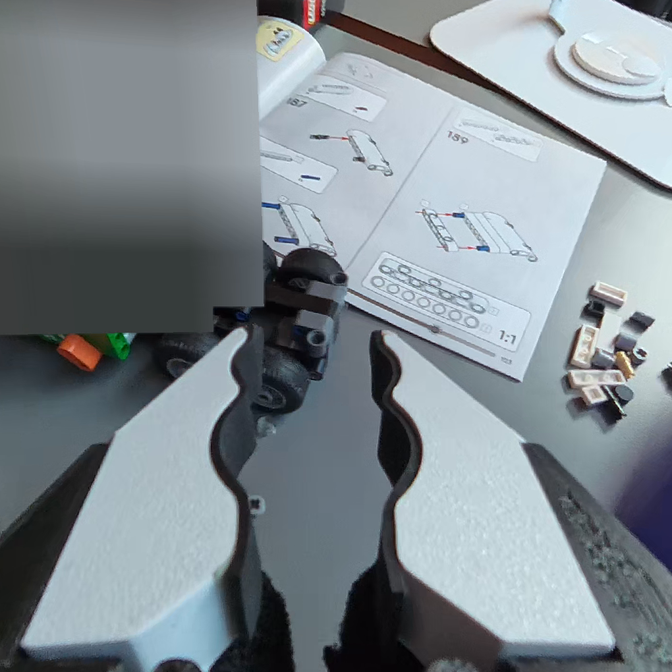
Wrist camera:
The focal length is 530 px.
For the log: distance between the spot at (580,327) and the spot at (512,269) in centimetres? Digits only. 4.5
Estimate the distance that separates the spot at (431,458) and the spot at (329,424). Measure in centimetres. Digits only. 13.1
Depth reading at the spot at (431,458) in centimetres? Digits only. 8.9
At what distance from the camera does the spot at (39,558) appear in centimetres? Digits only. 6.9
does the spot at (329,424) sit closer to the lens than the spot at (580,327) does
Yes or no? Yes.
Distance from camera to the spot at (512,269) minus distance to the spot at (482,516): what is it in centimetres? Digits only. 20.0
